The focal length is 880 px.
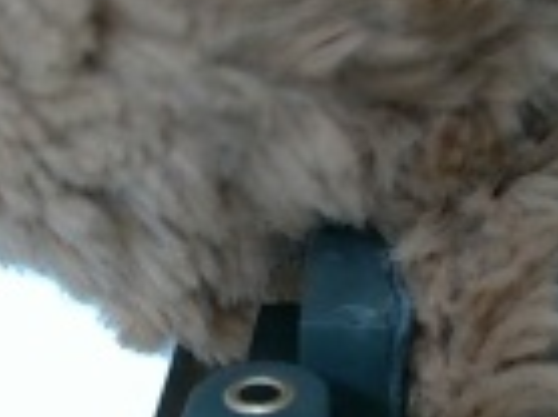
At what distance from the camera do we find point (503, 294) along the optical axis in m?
0.082

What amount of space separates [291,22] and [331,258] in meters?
0.025

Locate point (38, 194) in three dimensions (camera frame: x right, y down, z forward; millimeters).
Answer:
(-26, -2, 97)

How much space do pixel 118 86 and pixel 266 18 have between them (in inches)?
0.67

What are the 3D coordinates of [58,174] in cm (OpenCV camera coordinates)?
(-2.3, -0.4, 9.6)

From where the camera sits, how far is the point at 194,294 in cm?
10.0

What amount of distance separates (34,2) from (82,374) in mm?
74

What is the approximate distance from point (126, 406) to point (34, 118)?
0.060 metres

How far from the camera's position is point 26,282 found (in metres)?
0.156

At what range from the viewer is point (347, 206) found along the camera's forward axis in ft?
0.305

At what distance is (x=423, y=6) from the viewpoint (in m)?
0.083

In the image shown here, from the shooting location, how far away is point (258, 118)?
0.090m

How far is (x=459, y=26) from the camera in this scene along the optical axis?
8.4cm

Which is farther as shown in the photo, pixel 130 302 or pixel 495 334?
pixel 130 302

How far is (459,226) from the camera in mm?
89

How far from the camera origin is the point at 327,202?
93mm

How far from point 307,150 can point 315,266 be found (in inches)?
0.48

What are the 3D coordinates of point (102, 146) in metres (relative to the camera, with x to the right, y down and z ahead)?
(-0.018, -0.007, 0.094)
